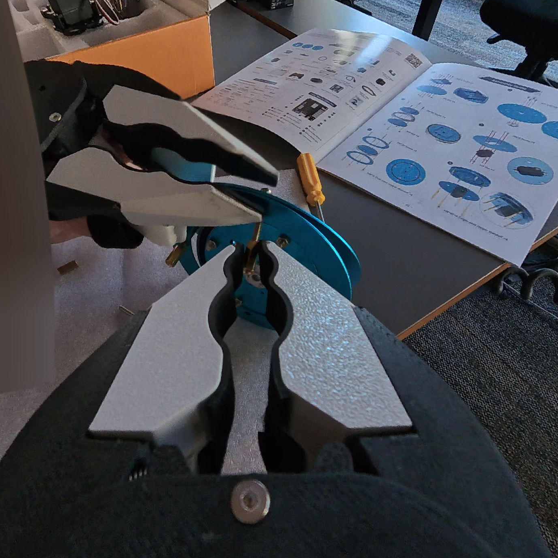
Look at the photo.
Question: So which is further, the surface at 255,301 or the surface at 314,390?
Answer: The surface at 255,301 is deeper.

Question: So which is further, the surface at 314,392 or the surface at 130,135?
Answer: The surface at 130,135 is deeper.

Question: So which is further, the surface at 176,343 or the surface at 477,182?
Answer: The surface at 477,182 is deeper.

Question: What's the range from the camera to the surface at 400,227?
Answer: 0.311 m.

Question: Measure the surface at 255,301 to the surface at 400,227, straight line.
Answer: About 0.169 m.

